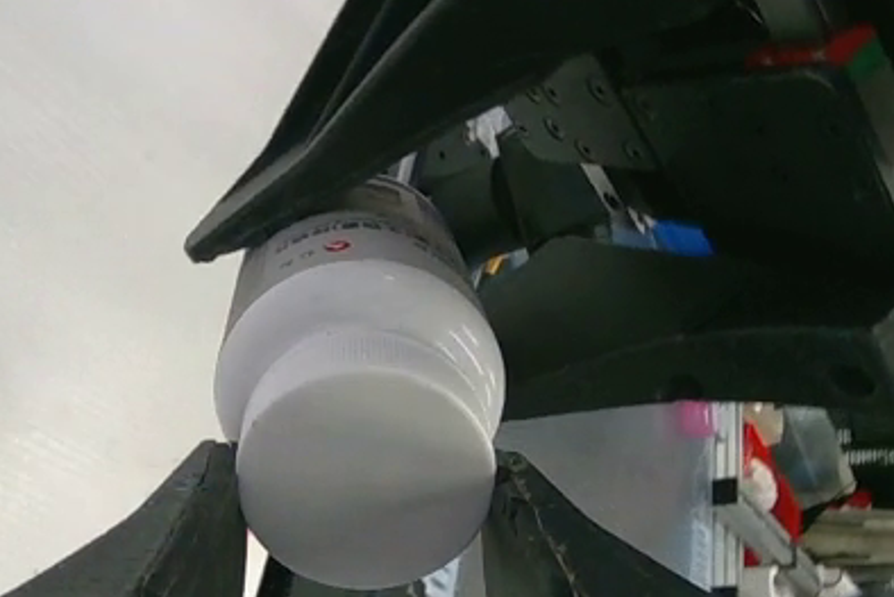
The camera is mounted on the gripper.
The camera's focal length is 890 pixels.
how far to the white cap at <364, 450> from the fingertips 2 centimeters
